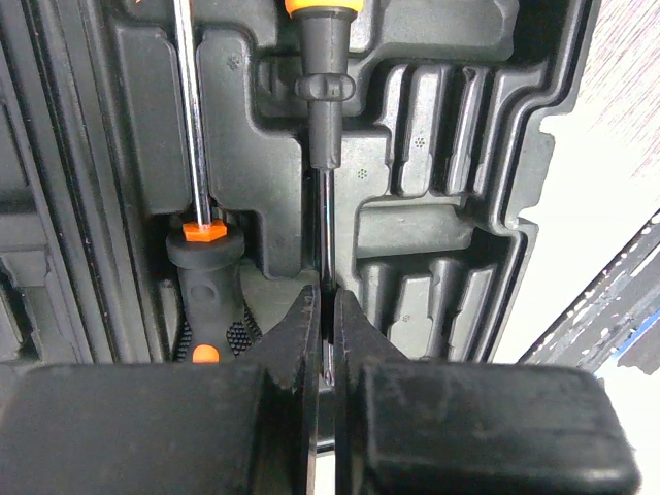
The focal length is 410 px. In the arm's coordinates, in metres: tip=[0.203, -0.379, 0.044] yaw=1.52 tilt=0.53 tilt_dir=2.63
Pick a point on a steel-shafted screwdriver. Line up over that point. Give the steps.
Steel-shafted screwdriver: at (324, 85)
Going straight down, the gripper lands at: (319, 285)
Gap right in the image ~ -0.004 m
Gap up in the image ~ 0.072 m
Image right, in the arm's axes = (cos(yaw), sin(yaw)) = (cos(1.52), sin(1.52)) = (0.051, 0.999)
Image up, in the arm's axes = (-sin(yaw), cos(yaw)) = (-0.999, 0.051)
Move = gap right * image right + gap up * image up = -0.004 * (0.051, 0.999) + 0.072 * (-0.999, 0.051) = (-0.072, 0.000) m
Goal = tip + move = (0.203, -0.379) + (-0.072, 0.000) = (0.131, -0.379) m
Distance to move = sqrt((-0.072)**2 + 0.000**2) = 0.072 m
Lined up before the move (within 0.02 m)? 0.072 >= 0.02, so no
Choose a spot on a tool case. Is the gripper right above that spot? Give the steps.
Tool case: at (459, 79)
Going straight down, the gripper lands at: (319, 285)
Gap right in the image ~ 0.044 m
Gap up in the image ~ 0.074 m
Image right, in the arm's axes = (cos(yaw), sin(yaw)) = (cos(1.52), sin(1.52)) = (0.051, 0.999)
Image up, in the arm's axes = (-sin(yaw), cos(yaw)) = (-0.999, 0.051)
Move = gap right * image right + gap up * image up = 0.044 * (0.051, 0.999) + 0.074 * (-0.999, 0.051) = (-0.072, 0.048) m
Goal = tip + move = (0.203, -0.379) + (-0.072, 0.048) = (0.131, -0.331) m
Distance to move = sqrt((-0.072)**2 + 0.048**2) = 0.087 m
Lined up (within 0.02 m)? 0.087 >= 0.02, so no
